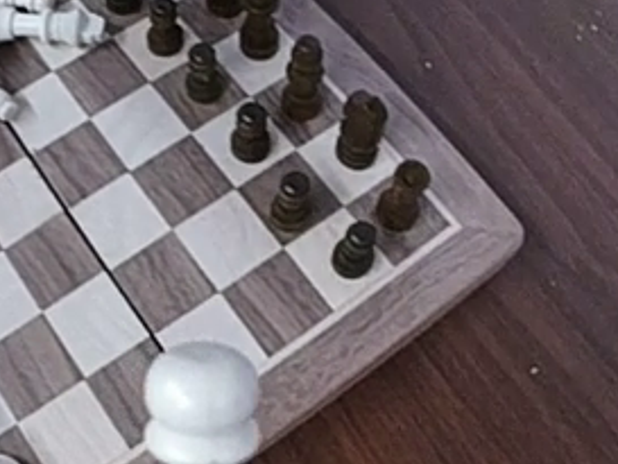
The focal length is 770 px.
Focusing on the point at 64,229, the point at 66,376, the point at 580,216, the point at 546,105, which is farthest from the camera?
the point at 546,105

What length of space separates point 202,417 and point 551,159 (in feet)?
0.997

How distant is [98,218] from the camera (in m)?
0.286

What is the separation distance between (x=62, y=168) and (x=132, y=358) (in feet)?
0.273

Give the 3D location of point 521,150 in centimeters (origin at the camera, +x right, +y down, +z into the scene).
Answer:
(9.8, -3.7, 34.5)

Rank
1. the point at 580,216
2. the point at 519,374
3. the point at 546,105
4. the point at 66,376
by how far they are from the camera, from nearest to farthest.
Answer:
the point at 66,376
the point at 519,374
the point at 580,216
the point at 546,105

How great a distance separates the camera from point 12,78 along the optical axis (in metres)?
0.308

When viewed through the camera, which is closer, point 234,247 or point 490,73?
point 234,247

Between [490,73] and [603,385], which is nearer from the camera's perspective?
[603,385]

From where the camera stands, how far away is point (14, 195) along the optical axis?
287 mm

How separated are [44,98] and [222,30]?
0.272ft

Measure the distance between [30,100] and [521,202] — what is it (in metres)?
0.217

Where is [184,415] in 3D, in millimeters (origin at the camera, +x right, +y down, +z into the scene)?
(-12, 18, 71)

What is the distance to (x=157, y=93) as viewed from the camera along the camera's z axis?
31.0cm

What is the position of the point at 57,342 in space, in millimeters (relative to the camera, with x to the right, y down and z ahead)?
(-90, 40, 266)

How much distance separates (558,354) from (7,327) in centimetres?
22.0

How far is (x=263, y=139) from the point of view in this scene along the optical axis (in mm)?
296

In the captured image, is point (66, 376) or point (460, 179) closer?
point (66, 376)

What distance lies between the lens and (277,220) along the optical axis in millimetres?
287

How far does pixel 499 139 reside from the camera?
34.6 centimetres

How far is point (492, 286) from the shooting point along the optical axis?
318 millimetres

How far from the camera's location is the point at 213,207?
292mm

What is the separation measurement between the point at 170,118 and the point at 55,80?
0.054 metres
